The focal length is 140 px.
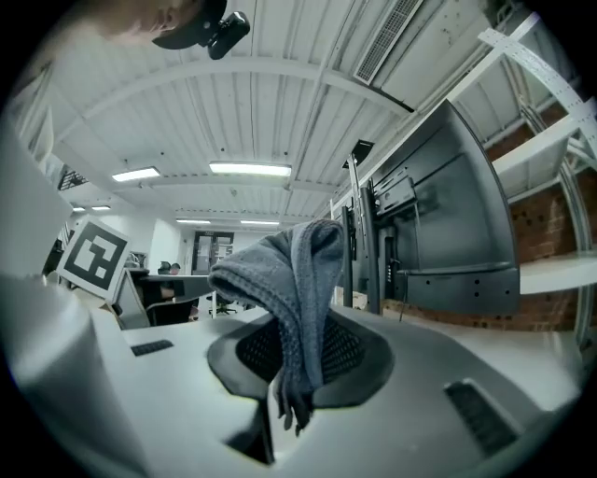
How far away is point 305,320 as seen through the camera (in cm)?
7.5

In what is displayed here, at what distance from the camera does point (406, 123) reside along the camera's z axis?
1044 millimetres

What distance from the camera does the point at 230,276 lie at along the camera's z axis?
0.08 metres

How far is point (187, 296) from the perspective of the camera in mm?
134

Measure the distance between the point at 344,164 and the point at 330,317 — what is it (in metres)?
0.99

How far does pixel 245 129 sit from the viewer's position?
1.56m

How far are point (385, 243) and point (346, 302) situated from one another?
355mm

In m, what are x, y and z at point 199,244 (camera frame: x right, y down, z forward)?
(-3.859, 0.333, 4.592)

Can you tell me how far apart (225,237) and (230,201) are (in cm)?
212.3

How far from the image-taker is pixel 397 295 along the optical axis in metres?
0.46

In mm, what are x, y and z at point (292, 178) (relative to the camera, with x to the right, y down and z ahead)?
(-197, -1147, 2742)

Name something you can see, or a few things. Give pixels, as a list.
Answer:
- cloth [291, 266]

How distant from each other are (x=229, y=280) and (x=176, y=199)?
4.69 m

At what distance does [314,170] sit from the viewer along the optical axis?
8.241 ft

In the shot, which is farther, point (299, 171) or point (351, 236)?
point (299, 171)

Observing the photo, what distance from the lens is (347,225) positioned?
761mm

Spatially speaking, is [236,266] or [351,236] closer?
[236,266]

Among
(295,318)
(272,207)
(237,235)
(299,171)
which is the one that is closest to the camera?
(295,318)
